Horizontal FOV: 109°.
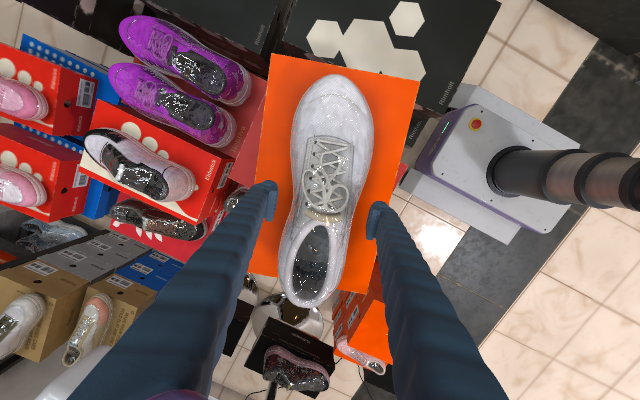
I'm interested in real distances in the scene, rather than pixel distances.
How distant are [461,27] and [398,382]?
575 mm

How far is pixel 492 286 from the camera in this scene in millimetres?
1228

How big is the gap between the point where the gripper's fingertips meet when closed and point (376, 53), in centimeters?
34.6

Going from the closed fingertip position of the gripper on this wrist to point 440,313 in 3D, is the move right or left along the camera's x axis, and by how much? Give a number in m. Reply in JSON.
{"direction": "right", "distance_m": 0.046}

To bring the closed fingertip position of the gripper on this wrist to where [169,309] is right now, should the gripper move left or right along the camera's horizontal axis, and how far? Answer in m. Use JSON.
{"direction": "left", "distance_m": 0.049}

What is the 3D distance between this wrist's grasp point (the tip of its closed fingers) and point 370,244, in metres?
0.128

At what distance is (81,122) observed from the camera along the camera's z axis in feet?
2.417

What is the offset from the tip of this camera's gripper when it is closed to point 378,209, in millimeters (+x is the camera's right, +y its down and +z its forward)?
(66, 0, -29)

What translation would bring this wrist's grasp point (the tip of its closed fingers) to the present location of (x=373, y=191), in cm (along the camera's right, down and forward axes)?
(8.1, -2.5, 6.1)

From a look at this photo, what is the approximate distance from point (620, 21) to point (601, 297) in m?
1.297

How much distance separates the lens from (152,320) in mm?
64

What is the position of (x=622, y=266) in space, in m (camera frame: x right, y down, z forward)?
(1.559, 0.343, 1.183)

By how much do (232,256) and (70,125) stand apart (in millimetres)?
981

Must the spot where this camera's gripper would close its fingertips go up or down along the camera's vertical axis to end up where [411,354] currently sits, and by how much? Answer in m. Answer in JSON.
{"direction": "down", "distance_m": 0.042}

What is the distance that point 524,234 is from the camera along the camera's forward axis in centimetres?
116.7

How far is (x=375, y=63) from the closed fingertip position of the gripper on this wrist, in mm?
332

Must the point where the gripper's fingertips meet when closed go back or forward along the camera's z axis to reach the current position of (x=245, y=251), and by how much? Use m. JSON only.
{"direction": "back", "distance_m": 0.181}

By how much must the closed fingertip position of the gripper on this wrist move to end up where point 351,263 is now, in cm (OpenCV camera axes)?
(5.0, 9.6, 8.6)

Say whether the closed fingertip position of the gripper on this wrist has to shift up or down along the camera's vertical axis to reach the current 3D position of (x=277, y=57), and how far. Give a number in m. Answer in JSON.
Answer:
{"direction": "up", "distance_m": 0.217}

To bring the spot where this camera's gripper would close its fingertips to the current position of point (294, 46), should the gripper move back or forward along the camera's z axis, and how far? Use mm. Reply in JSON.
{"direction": "forward", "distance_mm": 148}
